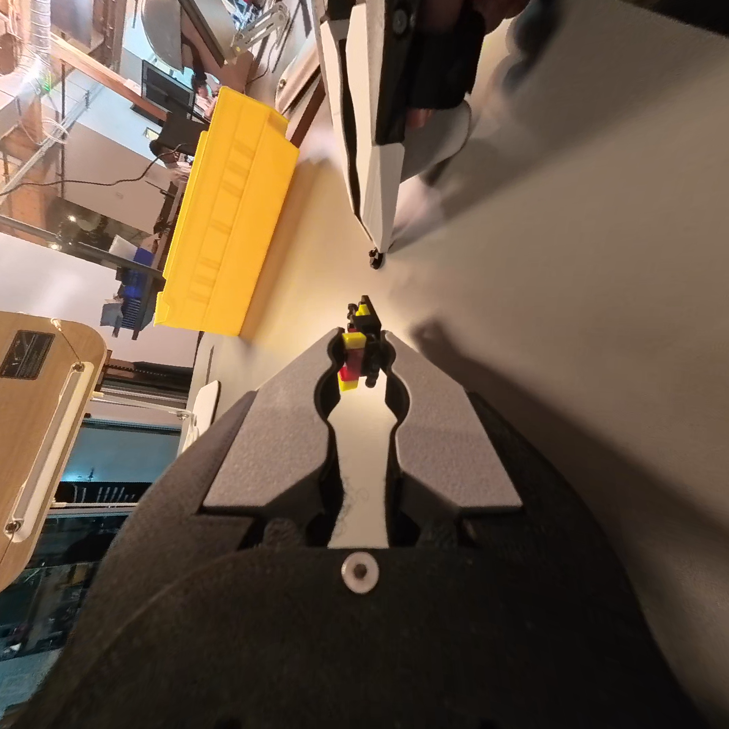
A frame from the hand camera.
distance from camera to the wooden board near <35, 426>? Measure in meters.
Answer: Somewhere near 0.384 m.
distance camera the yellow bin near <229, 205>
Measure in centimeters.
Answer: Looks like 37.8 cm.
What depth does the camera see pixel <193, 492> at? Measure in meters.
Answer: Its depth is about 0.066 m.
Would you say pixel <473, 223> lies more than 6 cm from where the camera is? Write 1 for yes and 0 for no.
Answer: 1
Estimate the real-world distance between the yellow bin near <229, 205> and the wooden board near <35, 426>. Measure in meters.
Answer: Estimated: 0.368 m.
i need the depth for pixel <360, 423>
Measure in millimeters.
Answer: 172 mm, roughly.
